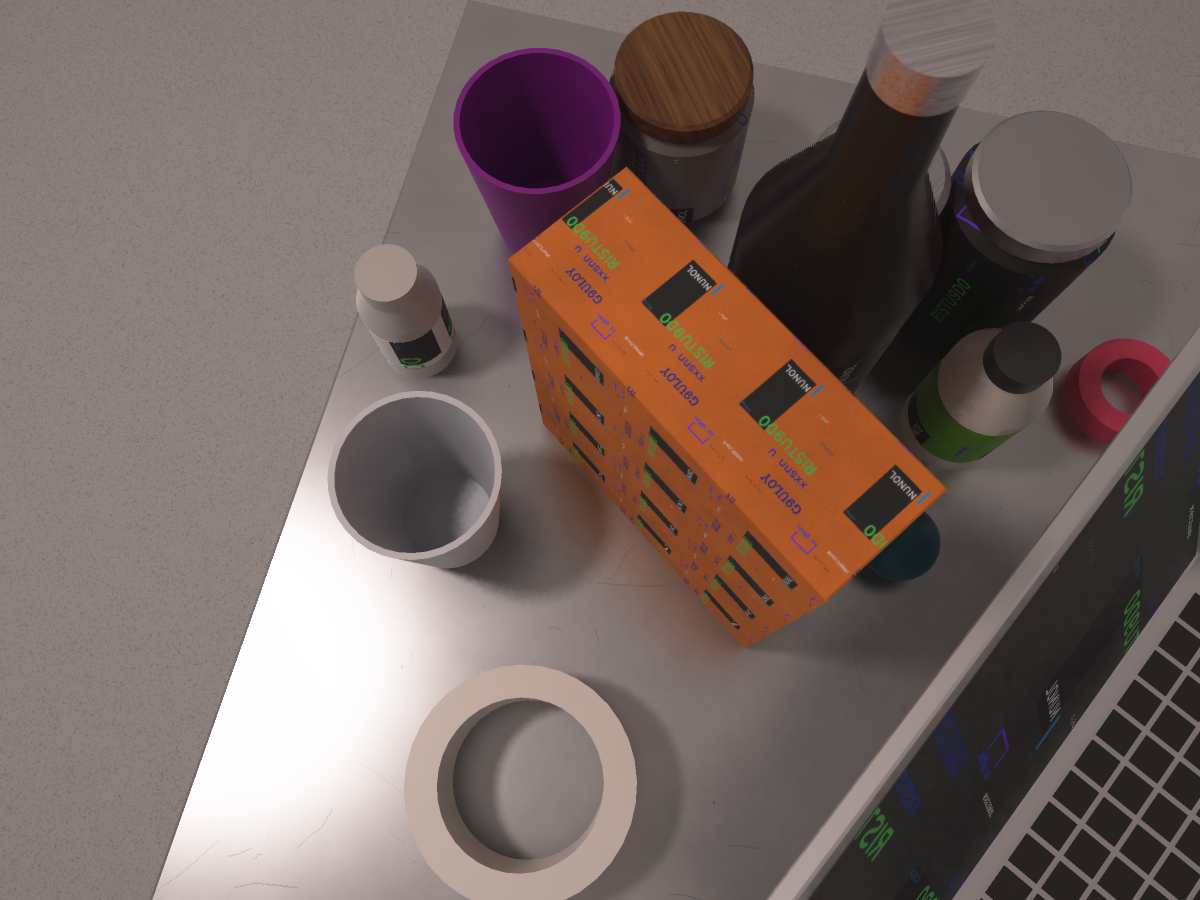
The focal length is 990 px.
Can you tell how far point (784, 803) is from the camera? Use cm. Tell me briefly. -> The camera is separated from point (784, 803) by 49.3 cm.
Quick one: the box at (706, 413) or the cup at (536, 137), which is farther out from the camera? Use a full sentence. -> Seen from the camera, of the cup at (536, 137) and the box at (706, 413) the further one is the cup.
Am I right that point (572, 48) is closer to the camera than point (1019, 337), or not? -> No.
